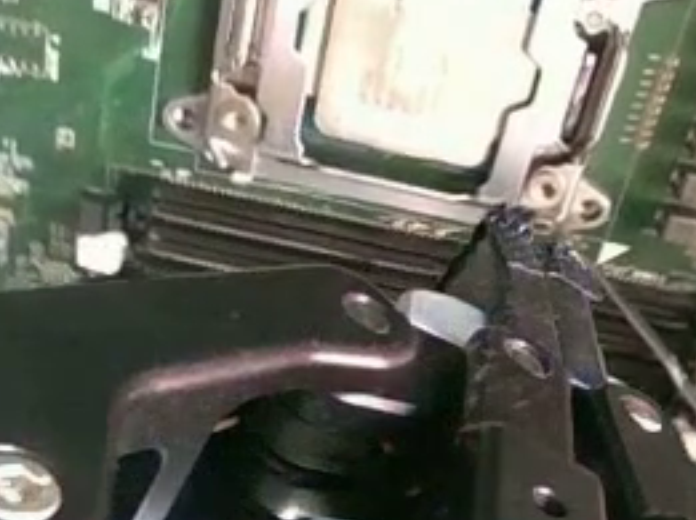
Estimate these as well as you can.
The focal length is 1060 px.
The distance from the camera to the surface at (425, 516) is 9.7 cm.
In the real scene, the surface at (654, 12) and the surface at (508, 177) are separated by 4.6 cm, point to point.
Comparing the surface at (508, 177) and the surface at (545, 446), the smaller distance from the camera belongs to the surface at (545, 446).
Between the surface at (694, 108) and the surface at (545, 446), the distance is 15.3 cm.
